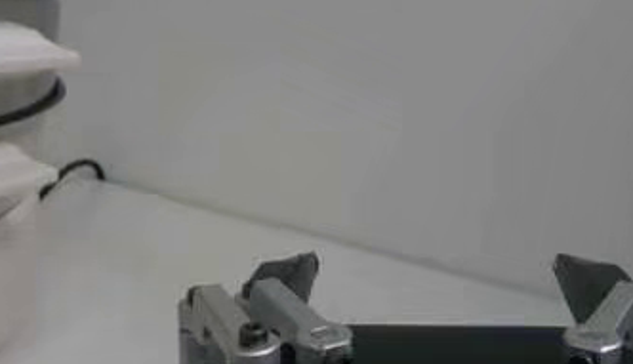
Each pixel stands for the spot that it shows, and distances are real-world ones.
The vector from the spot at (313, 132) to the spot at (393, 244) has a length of 12.9 centimetres.
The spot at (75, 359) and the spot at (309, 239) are 24.4 centimetres apart.
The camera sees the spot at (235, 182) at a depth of 63.1 centimetres.
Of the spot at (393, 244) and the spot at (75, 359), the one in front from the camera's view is the spot at (75, 359).
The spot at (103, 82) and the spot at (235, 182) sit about 17.1 centimetres from each other.
